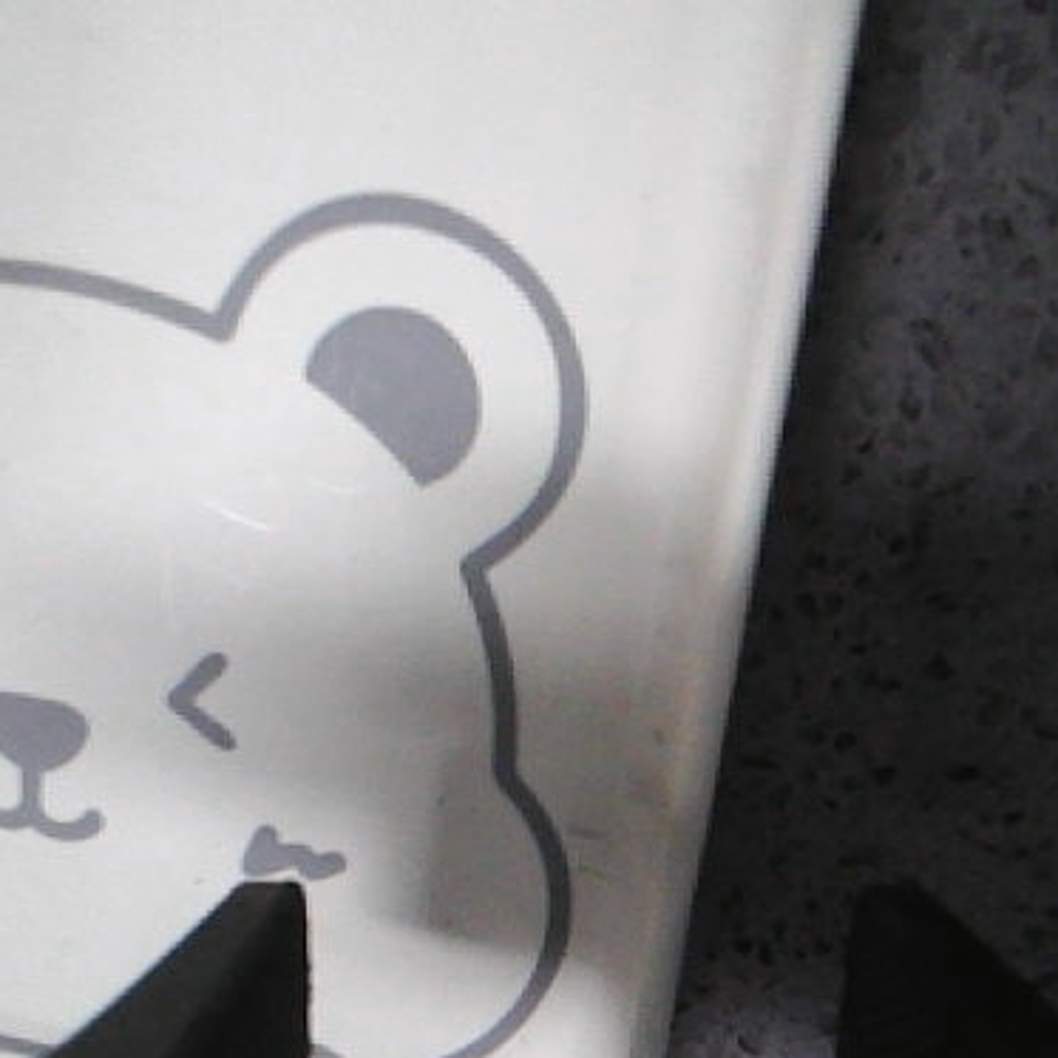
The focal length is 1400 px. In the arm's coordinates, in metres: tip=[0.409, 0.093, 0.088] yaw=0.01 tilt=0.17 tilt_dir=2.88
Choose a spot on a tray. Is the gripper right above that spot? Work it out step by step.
Tray: pixel (106, 372)
Spot straight below the gripper: (615, 884)
Error right in the picture: about -0.050 m
Error up in the picture: about 0.047 m
Picture right, in the arm's axes = (cos(yaw), sin(yaw)) = (cos(0.01), sin(0.01)) = (1.000, 0.010)
Picture up, in the arm's axes = (-sin(yaw), cos(yaw)) = (-0.010, 1.000)
Move = error right * picture right + error up * picture up = -0.050 * (1.000, 0.010) + 0.047 * (-0.010, 1.000) = (-0.050, 0.046) m
Target = tip + move = (0.409, 0.093) + (-0.050, 0.046) = (0.359, 0.139) m
Distance to move = sqrt((-0.050)^2 + 0.046^2) = 0.068 m
Lined up (within 0.02 m)? 0.068 >= 0.02, so no
